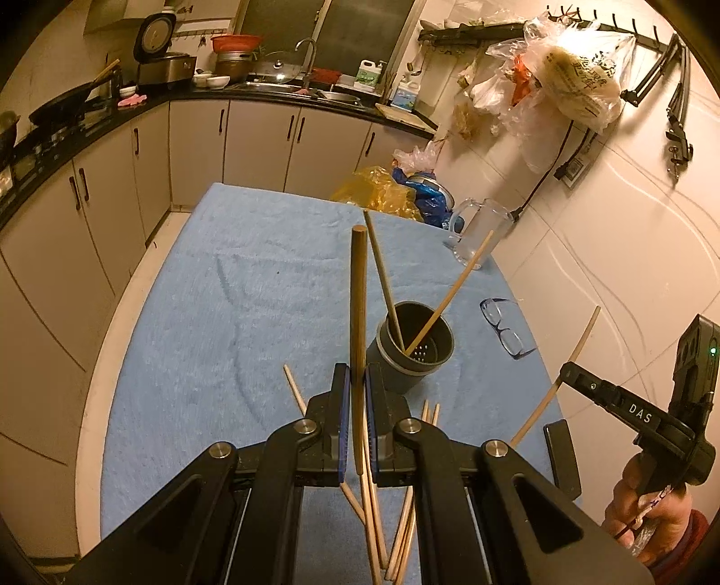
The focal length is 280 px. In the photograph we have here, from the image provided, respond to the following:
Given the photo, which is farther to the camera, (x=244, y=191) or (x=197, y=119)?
(x=197, y=119)

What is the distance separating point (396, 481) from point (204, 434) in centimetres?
25.1

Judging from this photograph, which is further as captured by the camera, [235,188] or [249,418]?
[235,188]

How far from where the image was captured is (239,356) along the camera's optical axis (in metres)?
0.30

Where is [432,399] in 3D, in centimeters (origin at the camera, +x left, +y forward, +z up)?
(-10.0, 34.7, -13.4)

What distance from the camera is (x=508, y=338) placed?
0.48 m

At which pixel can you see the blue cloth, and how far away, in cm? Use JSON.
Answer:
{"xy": [225, 315], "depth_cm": 33.0}

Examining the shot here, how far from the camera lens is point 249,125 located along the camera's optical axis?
111.7cm

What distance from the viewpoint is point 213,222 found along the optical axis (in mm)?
432

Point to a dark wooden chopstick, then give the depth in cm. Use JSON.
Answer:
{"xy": [358, 324], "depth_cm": 10.7}

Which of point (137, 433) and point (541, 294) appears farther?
point (541, 294)

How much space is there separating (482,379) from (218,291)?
41.4cm

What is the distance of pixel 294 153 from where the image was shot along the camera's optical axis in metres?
1.29

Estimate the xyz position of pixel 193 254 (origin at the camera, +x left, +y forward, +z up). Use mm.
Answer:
(256, 374, 72)

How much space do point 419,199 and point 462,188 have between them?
0.22 m

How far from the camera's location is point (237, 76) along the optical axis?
1094mm

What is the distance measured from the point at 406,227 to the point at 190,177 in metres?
1.37

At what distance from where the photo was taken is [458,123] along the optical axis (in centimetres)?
92.7

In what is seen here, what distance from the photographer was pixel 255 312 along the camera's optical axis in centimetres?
35.0
